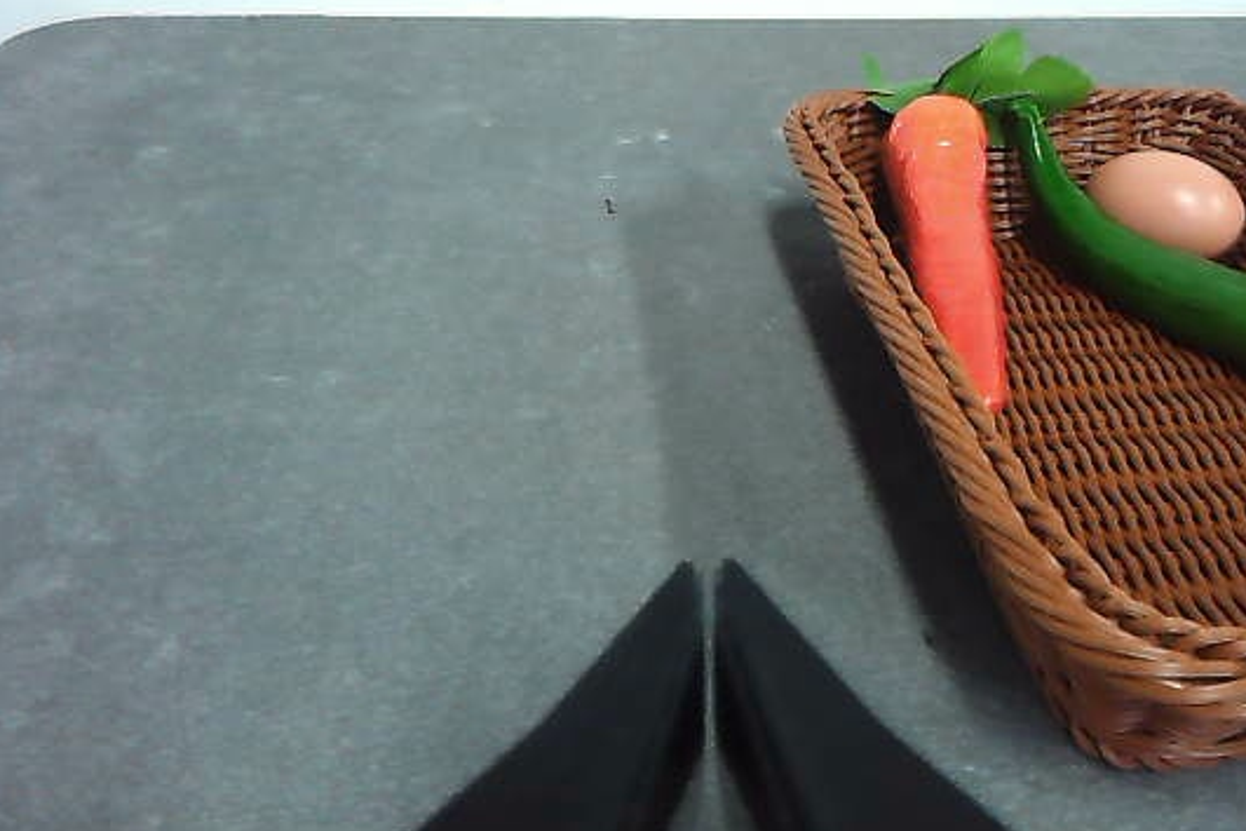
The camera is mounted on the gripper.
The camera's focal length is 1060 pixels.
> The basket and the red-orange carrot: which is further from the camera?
red-orange carrot
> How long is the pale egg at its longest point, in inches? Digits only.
2.2
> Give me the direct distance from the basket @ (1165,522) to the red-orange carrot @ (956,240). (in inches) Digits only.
4.5
